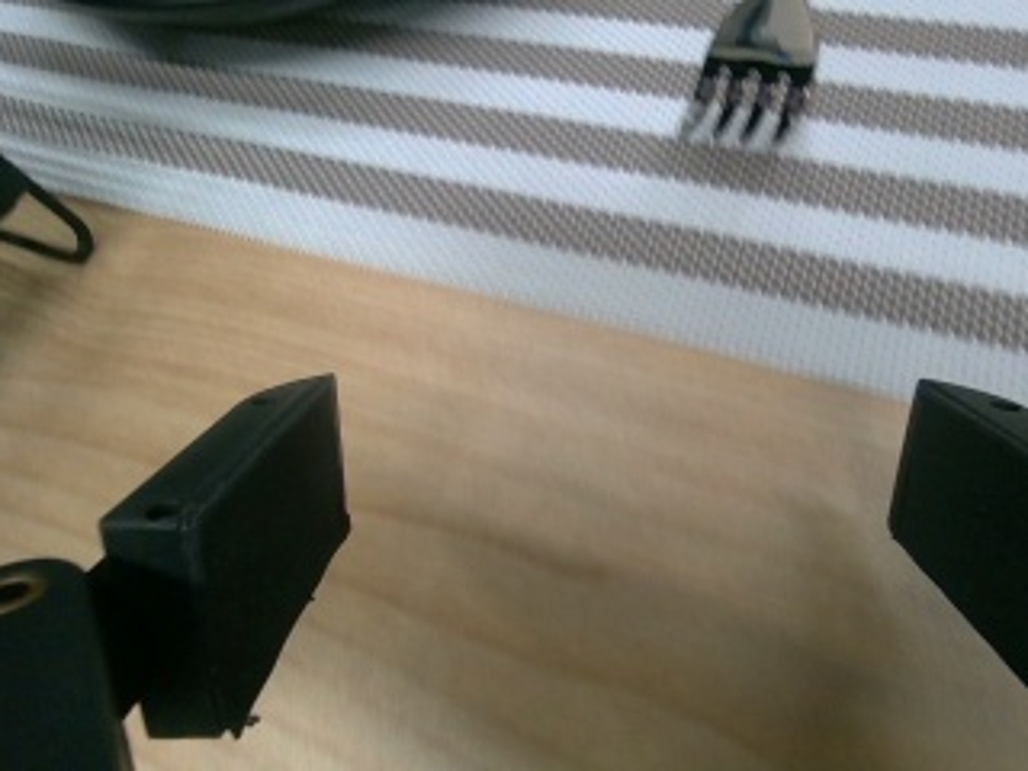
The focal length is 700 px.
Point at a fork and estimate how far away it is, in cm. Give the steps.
Position in the image: (756, 81)
Edge pixels: (709, 56), (808, 93)
Size in the image = sqrt((808 - 709)^2 + (93 - 56)^2) = 106 px
Real size: about 2.3 cm
Distance = focal length * real size / size in the image = 700 * 2.3 / 106 = 15.2 cm
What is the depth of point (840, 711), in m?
0.103
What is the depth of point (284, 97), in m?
0.177
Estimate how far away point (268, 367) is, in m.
0.144
